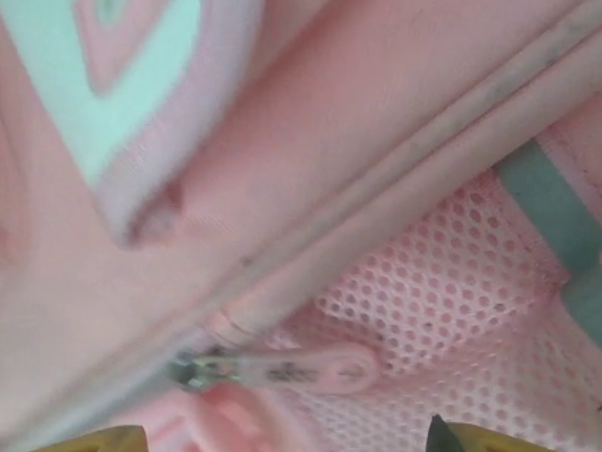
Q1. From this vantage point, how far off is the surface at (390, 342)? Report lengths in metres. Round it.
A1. 0.12 metres

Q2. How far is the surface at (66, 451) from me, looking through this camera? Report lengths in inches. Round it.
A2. 3 inches

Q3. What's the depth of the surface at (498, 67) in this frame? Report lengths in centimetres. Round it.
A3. 9 centimetres

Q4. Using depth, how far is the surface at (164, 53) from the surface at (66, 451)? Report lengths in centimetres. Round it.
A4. 7 centimetres

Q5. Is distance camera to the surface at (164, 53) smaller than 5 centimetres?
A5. No

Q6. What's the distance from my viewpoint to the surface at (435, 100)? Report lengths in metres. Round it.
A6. 0.09 metres

